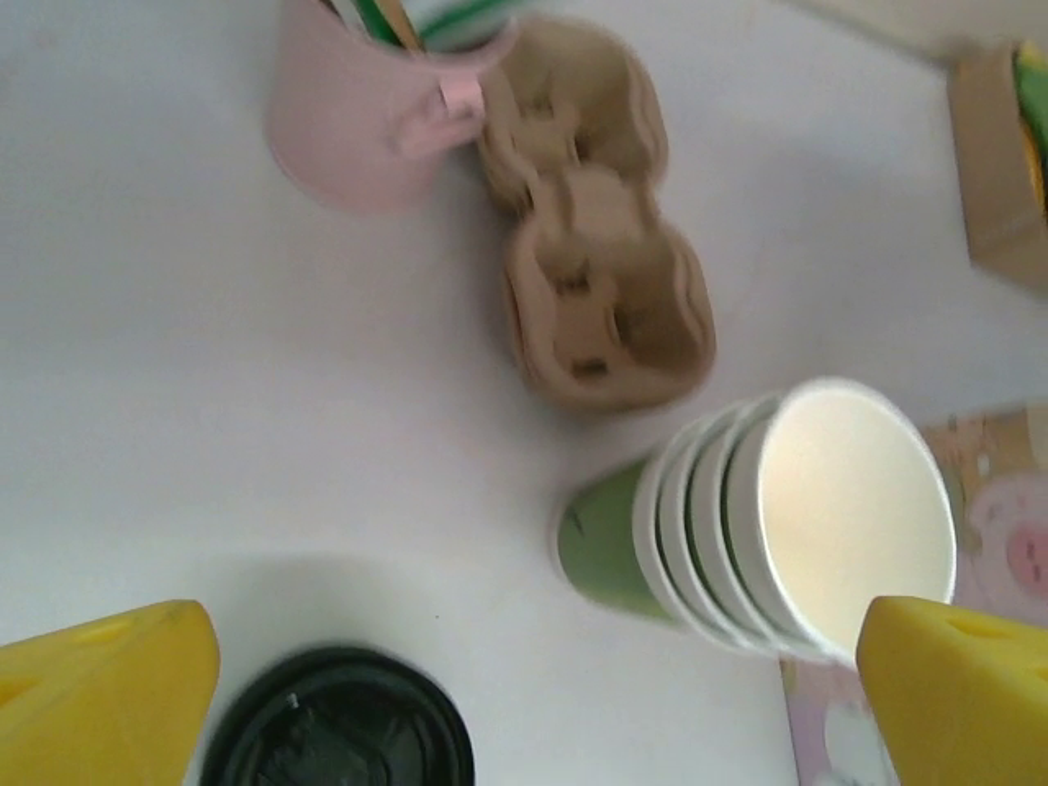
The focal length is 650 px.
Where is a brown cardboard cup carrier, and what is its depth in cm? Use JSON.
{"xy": [598, 262], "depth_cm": 34.2}
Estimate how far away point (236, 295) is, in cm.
29.7
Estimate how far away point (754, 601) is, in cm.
19.4
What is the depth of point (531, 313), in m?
0.29
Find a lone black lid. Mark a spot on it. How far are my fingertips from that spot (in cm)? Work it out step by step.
Where the fingertips would meet: at (535, 631), depth ≈ 9.4 cm
Lone black lid: at (336, 722), depth ≈ 23.4 cm
Forward = object depth - fingertip depth = 23.4 - 9.4 = 14.0 cm
Right of the fingertips ≈ -7.1 cm
Down from the fingertips ≈ 8.6 cm
Distance = √(forward² + right² + down²) = √(14.0² + (-7.1)² + 8.6²) = 17.9 cm
